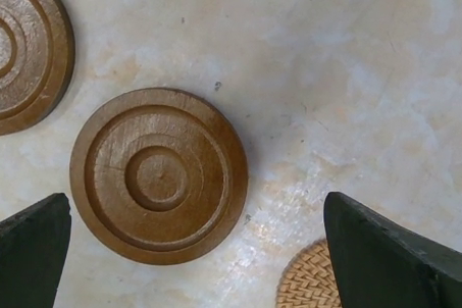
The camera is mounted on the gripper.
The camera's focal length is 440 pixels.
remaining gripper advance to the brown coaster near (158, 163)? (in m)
0.084 m forward.
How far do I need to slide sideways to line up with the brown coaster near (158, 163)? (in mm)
Roughly 26 mm left for the brown coaster near (158, 163).
